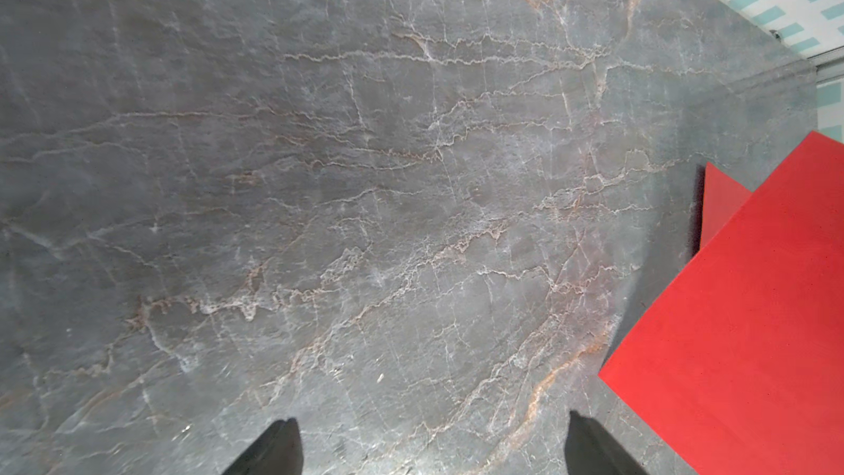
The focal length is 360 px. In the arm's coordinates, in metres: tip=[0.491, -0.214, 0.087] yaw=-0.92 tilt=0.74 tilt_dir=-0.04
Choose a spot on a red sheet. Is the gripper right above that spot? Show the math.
Red sheet: at (771, 365)
Where the gripper would land: (348, 378)
Gap right in the image ≈ 0.231 m
Gap up in the image ≈ -0.010 m, ignoring height (the point only appears above the landing spot because of the viewpoint)
Image right, in the arm's axes = (cos(yaw), sin(yaw)) = (cos(-0.92), sin(-0.92)) = (0.606, -0.796)
Image up, in the arm's axes = (-sin(yaw), cos(yaw)) = (0.796, 0.606)
Move = gap right × image right + gap up × image up = 0.231 × (0.606, -0.796) + (-0.010) × (0.796, 0.606) = (0.132, -0.190) m
New position = tip + move = (0.491, -0.214) + (0.132, -0.190) = (0.623, -0.404) m
Length of the move = √(0.132² + (-0.190)²) = 0.231 m
Lined up (within 0.02 m)? 0.231 ≥ 0.02, so no
